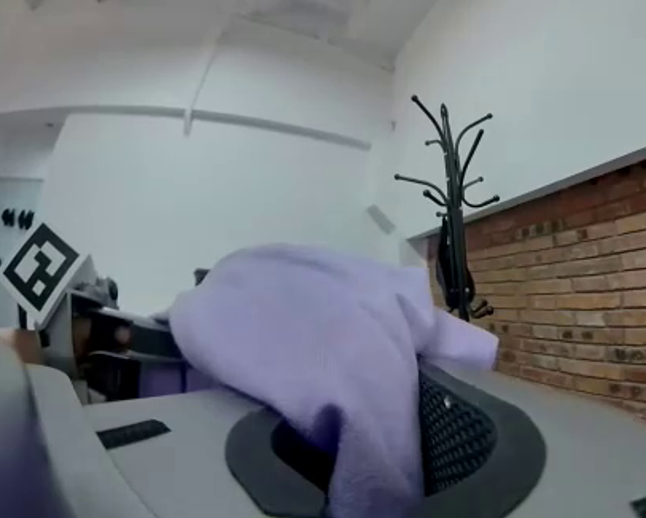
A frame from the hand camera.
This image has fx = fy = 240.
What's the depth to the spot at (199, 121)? Roughly 139.0cm
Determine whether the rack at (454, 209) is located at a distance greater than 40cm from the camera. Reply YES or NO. YES
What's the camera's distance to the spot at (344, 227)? Roughly 151.2cm
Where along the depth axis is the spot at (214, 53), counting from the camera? Roughly 138.8cm
